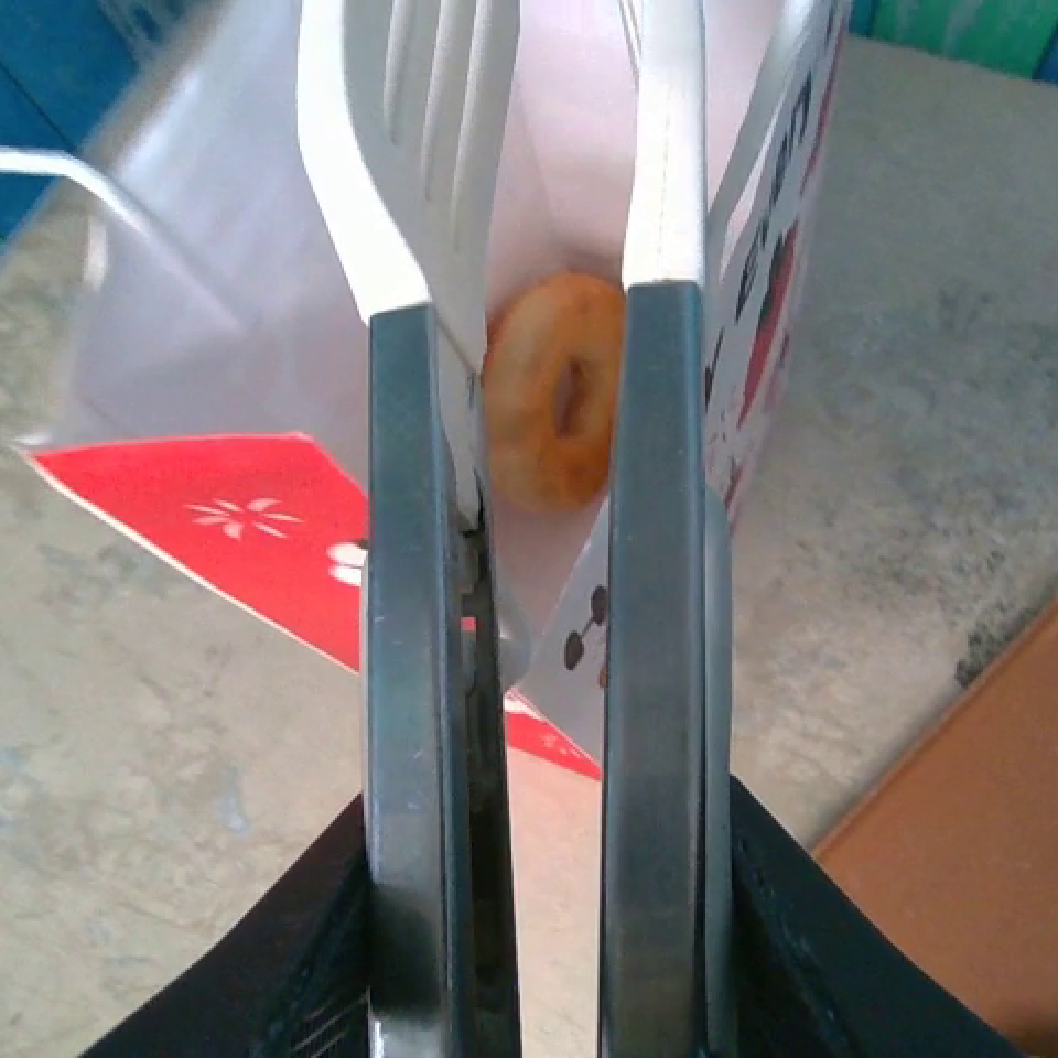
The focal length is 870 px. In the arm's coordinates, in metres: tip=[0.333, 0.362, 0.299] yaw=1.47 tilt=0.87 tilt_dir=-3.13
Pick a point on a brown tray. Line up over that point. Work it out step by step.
Brown tray: at (1039, 854)
Going straight down, the gripper lands at: (551, 818)
Gap right in the image ≈ 0.152 m
Gap up in the image ≈ -0.002 m
Image right, in the arm's axes = (cos(yaw), sin(yaw)) = (cos(1.47), sin(1.47)) = (0.101, 0.995)
Image up, in the arm's axes = (-sin(yaw), cos(yaw)) = (-0.995, 0.101)
Move = gap right × image right + gap up × image up = 0.152 × (0.101, 0.995) + (-0.002) × (-0.995, 0.101) = (0.017, 0.151) m
New position = tip + move = (0.333, 0.362) + (0.017, 0.151) = (0.350, 0.513) m
Distance to move = √(0.017² + 0.151²) = 0.152 m
Lined up before the move (within 0.02 m)? 0.152 ≥ 0.02, so no
